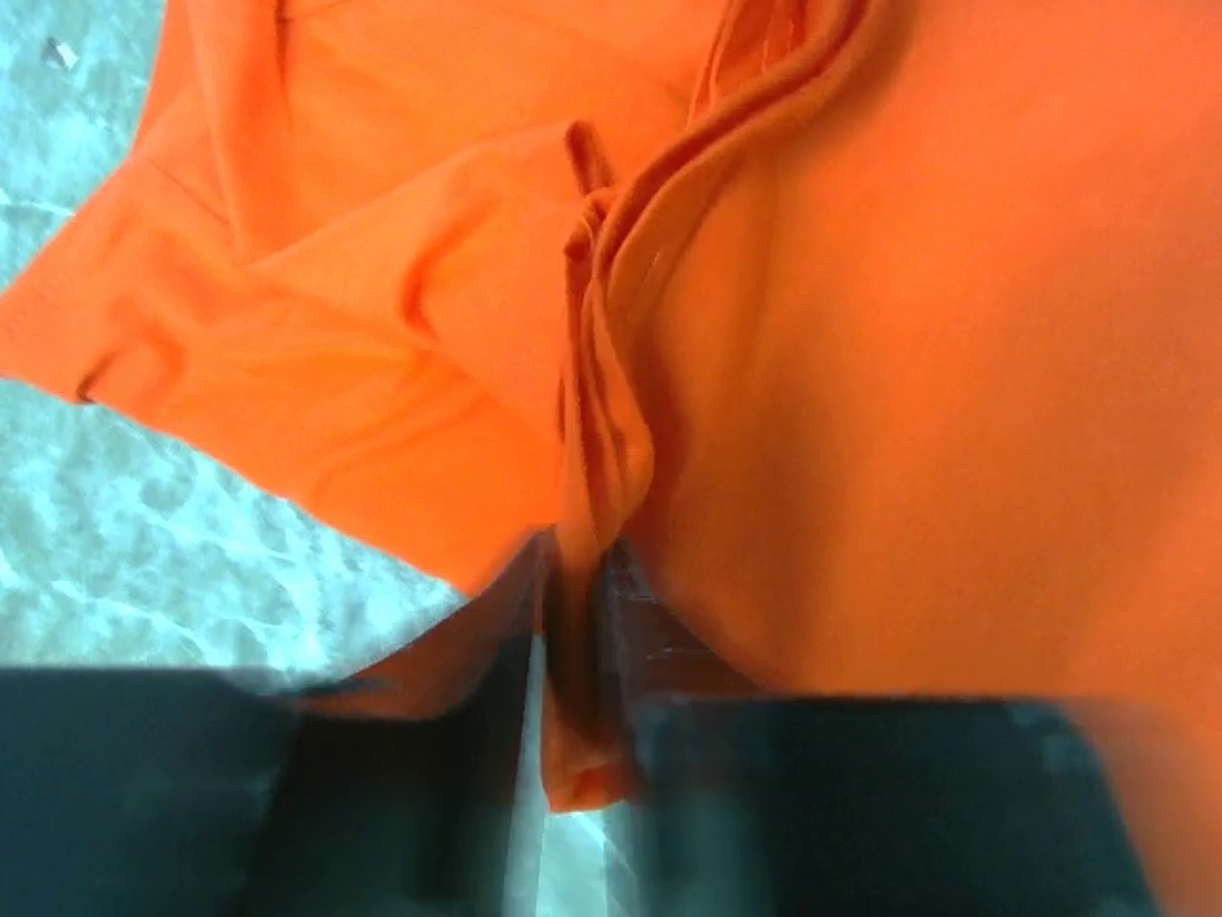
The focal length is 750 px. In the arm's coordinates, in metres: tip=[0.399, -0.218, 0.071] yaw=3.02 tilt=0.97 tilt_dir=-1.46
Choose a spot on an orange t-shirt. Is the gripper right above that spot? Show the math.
Orange t-shirt: pixel (898, 344)
Going straight down, the gripper lands at: (578, 552)
Gap right in the picture ≈ 0.061 m
Gap up in the picture ≈ 0.045 m
Picture right, in the arm's axes = (cos(yaw), sin(yaw)) = (cos(3.02), sin(3.02)) = (-0.993, 0.121)
Picture up, in the arm's axes = (-sin(yaw), cos(yaw)) = (-0.121, -0.993)
Move = gap right · picture right + gap up · picture up = 0.061 · (-0.993, 0.121) + 0.045 · (-0.121, -0.993) = (-0.066, -0.037) m
Target = tip + move = (0.399, -0.218) + (-0.066, -0.037) = (0.333, -0.255) m
Length of the move = √((-0.066)² + (-0.037)²) = 0.076 m
Lined up (within 0.02 m)? 0.076 ≥ 0.02, so no
